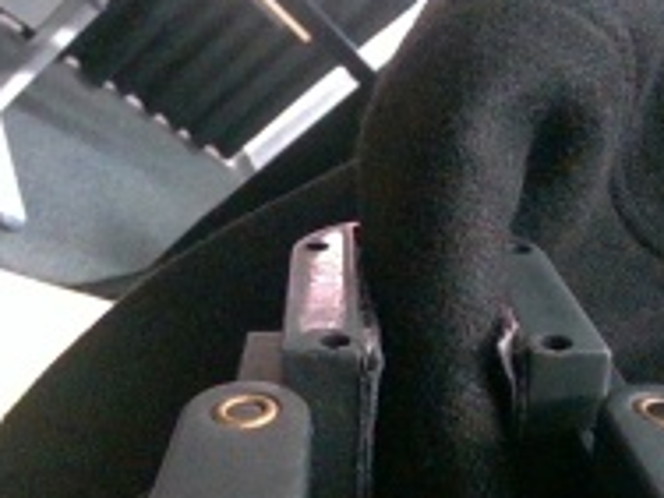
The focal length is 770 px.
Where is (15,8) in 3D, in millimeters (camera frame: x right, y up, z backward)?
(-660, 501, -1615)

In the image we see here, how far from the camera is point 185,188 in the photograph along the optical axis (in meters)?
2.290

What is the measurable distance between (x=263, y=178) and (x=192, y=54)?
1044 mm

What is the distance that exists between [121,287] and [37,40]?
58.1 cm

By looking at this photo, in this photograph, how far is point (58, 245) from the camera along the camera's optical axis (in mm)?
1606

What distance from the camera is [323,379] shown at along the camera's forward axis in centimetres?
7.9

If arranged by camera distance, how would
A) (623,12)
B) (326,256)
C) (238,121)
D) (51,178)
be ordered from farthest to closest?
1. (238,121)
2. (51,178)
3. (623,12)
4. (326,256)

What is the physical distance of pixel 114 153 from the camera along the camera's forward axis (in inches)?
82.52

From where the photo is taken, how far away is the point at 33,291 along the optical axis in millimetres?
516

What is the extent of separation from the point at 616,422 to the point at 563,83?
0.059 meters

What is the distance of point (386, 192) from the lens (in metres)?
0.097

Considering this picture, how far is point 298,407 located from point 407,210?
3.1 cm

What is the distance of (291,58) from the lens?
2.438m

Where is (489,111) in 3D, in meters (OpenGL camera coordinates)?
(0.020, 0.018, -0.099)

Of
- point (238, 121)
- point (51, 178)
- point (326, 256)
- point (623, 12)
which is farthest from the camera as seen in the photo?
point (238, 121)

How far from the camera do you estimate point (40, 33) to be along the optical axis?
5.378 feet

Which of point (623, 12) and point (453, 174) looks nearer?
point (453, 174)

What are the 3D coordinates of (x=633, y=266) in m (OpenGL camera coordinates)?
(0.064, -0.004, -0.162)

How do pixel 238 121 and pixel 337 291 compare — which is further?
pixel 238 121

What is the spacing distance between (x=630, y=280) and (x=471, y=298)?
88mm

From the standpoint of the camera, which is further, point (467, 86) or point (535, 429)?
point (467, 86)

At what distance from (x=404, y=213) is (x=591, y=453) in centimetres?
3.5

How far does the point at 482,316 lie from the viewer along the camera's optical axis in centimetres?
8.7
